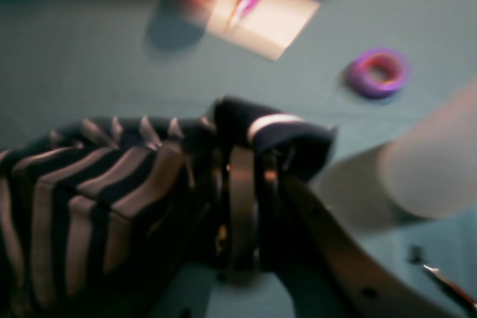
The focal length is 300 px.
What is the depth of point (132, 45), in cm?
31.8
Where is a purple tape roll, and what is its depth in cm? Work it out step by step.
Position in the image: (378, 70)
Edge pixels: (365, 53), (392, 94)
Size in the image = sqrt((392 - 365)^2 + (94 - 53)^2) = 49 px
Actual size ≈ 5.1 cm
Depth = focal length * actual size / size in the image = 300 * 5.1 / 49 = 31.2 cm
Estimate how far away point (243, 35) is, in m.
0.326
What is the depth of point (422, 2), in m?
0.351
